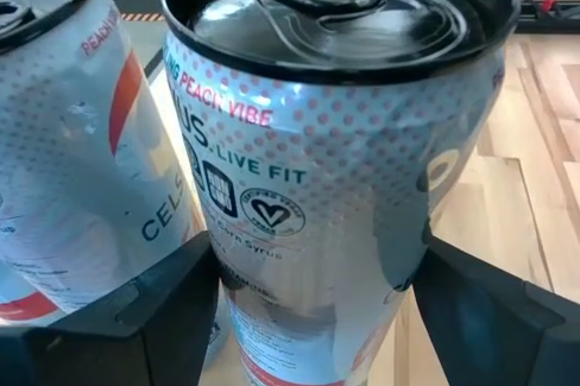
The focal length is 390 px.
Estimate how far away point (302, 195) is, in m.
0.062
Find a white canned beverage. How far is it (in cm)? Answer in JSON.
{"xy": [32, 138], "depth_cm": 7.5}
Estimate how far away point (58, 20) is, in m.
0.074
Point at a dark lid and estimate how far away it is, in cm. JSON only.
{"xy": [315, 21], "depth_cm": 6.6}
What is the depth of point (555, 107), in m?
0.480
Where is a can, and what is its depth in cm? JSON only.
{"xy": [326, 223], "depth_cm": 6.6}
